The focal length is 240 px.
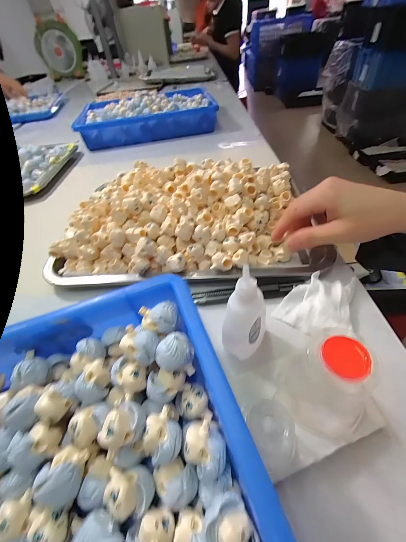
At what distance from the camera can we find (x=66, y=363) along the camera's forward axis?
208mm

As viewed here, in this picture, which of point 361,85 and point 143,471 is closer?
point 143,471

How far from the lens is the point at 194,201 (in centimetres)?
29.6

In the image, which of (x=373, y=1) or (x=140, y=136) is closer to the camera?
(x=140, y=136)

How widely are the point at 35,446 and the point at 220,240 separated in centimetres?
22.9

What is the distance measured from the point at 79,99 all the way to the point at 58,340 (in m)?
1.588

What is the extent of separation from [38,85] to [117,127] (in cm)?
85.3

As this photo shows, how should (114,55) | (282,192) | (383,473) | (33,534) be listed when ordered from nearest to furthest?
(33,534)
(383,473)
(282,192)
(114,55)

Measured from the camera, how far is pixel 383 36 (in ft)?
5.845

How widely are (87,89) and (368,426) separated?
1763 millimetres

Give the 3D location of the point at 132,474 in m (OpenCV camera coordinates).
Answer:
(-0.043, 0.124, 0.146)

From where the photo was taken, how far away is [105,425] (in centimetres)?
14.6

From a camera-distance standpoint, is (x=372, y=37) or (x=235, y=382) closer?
(x=235, y=382)

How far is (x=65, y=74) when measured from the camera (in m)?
1.363

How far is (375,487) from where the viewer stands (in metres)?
0.149

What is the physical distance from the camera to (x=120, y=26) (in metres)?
1.424

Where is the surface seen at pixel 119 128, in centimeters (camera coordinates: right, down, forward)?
(-20.6, -35.2, 59.4)

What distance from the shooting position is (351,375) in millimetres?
134

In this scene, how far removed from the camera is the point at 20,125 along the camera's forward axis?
0.869 metres

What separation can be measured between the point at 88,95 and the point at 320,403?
1.743m

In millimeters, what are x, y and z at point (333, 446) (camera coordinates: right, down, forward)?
(87, 116, 160)

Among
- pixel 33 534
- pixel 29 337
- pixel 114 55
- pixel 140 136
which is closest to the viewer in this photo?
pixel 33 534

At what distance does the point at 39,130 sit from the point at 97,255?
922 mm
